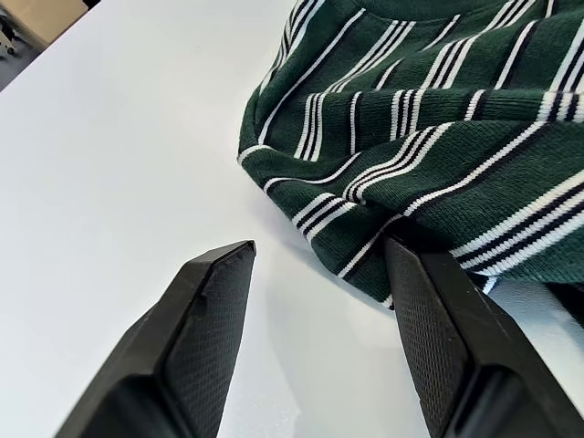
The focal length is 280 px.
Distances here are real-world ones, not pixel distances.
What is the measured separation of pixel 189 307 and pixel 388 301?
74 mm

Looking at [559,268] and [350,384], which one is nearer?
[559,268]

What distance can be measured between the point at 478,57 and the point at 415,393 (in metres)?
0.131

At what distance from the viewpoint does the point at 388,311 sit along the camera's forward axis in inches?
4.31

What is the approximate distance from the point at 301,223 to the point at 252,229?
42 millimetres

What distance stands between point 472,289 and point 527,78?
0.092m

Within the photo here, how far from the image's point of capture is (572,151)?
69mm

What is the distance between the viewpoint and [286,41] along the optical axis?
0.548 ft

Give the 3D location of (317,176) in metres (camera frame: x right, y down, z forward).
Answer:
(0.007, -0.025, 0.121)

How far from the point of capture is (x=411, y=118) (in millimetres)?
106

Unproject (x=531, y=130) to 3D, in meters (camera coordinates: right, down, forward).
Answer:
(0.063, -0.028, 0.075)

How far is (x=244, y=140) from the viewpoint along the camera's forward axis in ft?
0.439

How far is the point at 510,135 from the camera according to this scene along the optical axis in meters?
0.077

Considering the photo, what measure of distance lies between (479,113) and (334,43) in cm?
11.4

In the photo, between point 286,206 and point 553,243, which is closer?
point 553,243

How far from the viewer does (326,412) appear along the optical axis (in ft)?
0.325

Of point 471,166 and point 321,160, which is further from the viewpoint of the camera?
point 321,160

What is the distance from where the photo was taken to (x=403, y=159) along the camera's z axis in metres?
0.102

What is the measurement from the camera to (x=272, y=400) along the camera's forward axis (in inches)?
4.15

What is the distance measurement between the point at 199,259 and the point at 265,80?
12.7 centimetres

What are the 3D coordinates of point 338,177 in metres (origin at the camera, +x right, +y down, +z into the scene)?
(0.016, -0.024, 0.114)
